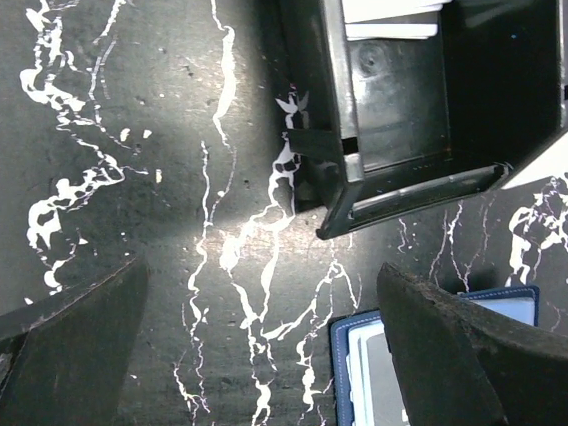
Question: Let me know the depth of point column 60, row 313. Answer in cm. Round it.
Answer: It's about 9 centimeters away.

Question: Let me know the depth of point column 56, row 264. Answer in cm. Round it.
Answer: It's about 21 centimeters away.

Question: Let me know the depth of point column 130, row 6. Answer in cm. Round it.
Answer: It's about 20 centimeters away.

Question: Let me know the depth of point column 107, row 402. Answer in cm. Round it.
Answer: It's about 11 centimeters away.

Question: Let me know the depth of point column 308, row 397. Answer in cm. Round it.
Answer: It's about 28 centimeters away.

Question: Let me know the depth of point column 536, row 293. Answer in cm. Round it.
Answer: It's about 31 centimeters away.

